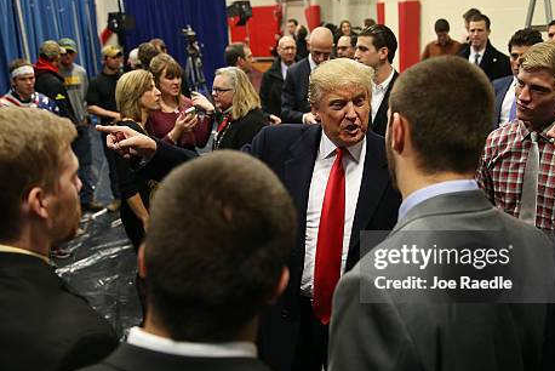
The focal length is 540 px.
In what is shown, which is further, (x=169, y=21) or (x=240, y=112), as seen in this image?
(x=169, y=21)

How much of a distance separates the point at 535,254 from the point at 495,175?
954 millimetres

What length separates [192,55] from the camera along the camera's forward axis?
837 cm

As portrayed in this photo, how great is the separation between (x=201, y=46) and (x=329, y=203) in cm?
1190

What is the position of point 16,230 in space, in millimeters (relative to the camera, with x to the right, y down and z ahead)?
(-489, 85, 1019)

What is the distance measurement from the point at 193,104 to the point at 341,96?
5.39 feet

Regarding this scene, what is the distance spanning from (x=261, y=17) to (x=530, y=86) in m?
14.5

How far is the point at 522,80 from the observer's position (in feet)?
6.65

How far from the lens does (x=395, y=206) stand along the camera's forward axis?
1831 mm

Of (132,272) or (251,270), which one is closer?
(251,270)

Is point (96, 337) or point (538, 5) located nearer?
point (96, 337)

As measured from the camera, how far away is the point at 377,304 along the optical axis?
97 centimetres

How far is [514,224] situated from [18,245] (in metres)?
0.99

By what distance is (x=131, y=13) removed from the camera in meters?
13.1

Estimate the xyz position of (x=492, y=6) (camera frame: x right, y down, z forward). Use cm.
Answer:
(284, -236, 698)

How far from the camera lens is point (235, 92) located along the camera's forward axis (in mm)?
3183

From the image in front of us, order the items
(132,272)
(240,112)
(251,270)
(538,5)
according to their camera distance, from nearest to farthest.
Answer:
(251,270) → (240,112) → (132,272) → (538,5)

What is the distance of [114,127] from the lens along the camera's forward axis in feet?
7.28

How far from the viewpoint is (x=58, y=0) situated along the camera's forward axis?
798 cm

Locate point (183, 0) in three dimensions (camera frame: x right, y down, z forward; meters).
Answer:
(-2.31, -4.55, 13.25)

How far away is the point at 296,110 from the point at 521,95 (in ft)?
7.50

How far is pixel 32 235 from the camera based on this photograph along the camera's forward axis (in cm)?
104

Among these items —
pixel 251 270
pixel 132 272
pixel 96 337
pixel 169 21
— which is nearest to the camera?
pixel 251 270
